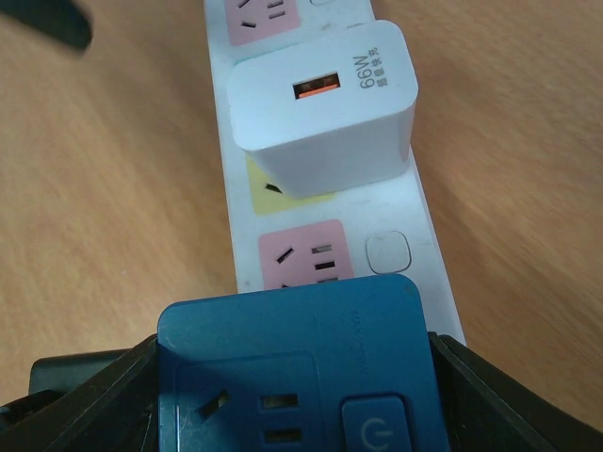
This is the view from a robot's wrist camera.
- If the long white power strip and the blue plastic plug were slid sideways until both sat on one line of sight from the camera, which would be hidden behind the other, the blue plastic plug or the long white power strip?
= the long white power strip
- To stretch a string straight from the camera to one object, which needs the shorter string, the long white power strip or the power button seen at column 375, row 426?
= the power button
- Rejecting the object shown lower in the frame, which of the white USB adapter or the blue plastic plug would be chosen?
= the white USB adapter
